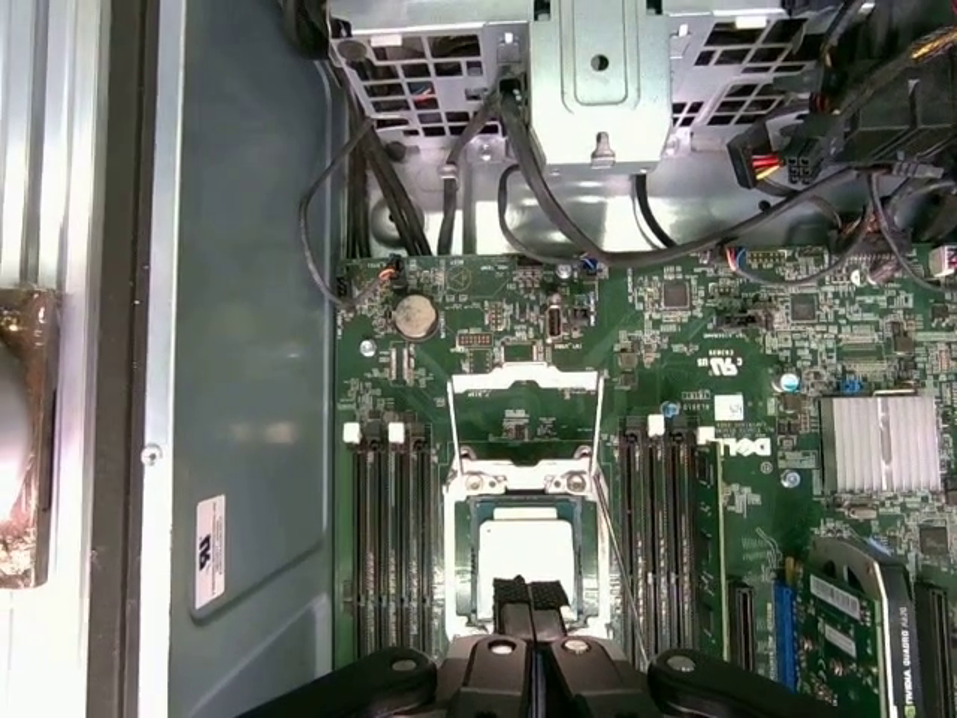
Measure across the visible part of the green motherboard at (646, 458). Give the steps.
Actual size ≈ 17.8 cm
Edges: (644, 658), (648, 269)
Size in pixels = √((648 − 644)² + (658 − 269)²) = 389 px
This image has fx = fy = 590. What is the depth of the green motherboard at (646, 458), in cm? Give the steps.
Distance from the camera = focal length × actual size ÷ size in pixels = 590 × 17.8 ÷ 389 = 27.0 cm
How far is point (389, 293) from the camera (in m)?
0.287
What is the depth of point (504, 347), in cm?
28.1
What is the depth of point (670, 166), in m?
0.296
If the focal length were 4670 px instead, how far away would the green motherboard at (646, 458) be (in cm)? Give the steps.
Distance from the camera = focal length × actual size ÷ size in pixels = 4670 × 17.8 ÷ 389 = 213.7 cm
